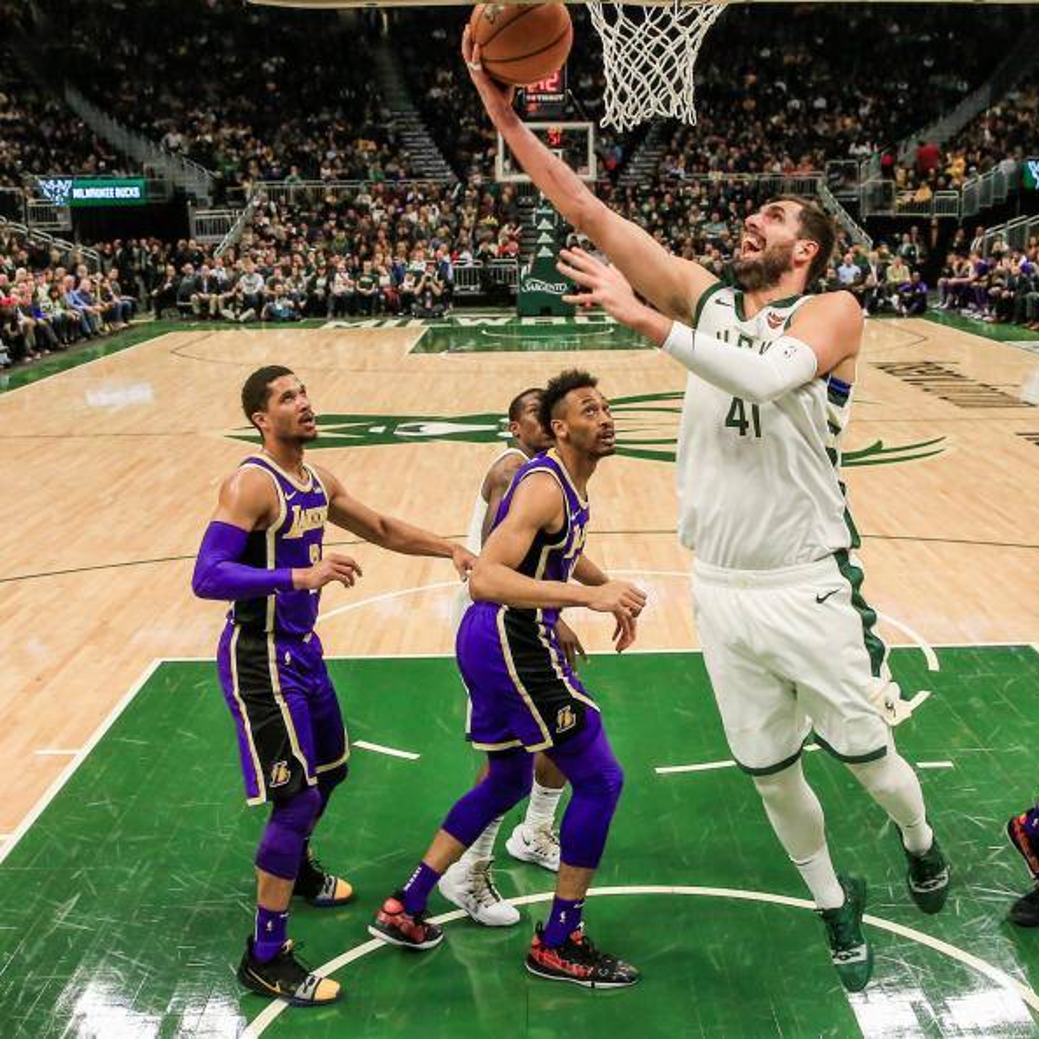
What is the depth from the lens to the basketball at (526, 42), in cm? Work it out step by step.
Edge pixels: (468, 39), (573, 39)
Physical size across the line of sight ≈ 30.8 cm
Size in the image = 573 - 468 = 105 px
Focal length ≈ 1390 px
Distance = focal length × physical size / size in the image = 1390 × 30.8 / 105 = 407.7 cm
